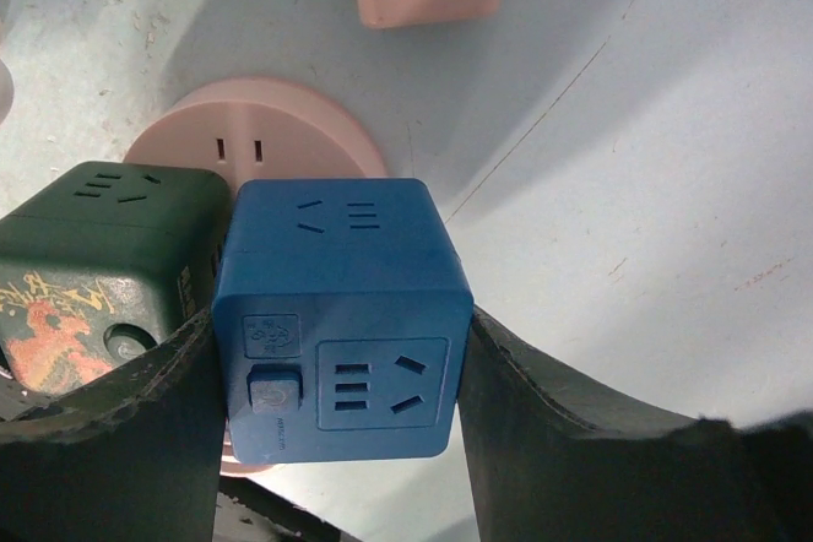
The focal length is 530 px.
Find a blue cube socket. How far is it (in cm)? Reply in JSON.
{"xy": [343, 298], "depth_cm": 11.4}
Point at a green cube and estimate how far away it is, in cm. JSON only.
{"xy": [98, 272], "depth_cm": 13.0}
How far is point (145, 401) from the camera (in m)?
0.084
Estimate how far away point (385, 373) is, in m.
0.126
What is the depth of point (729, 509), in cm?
4.3
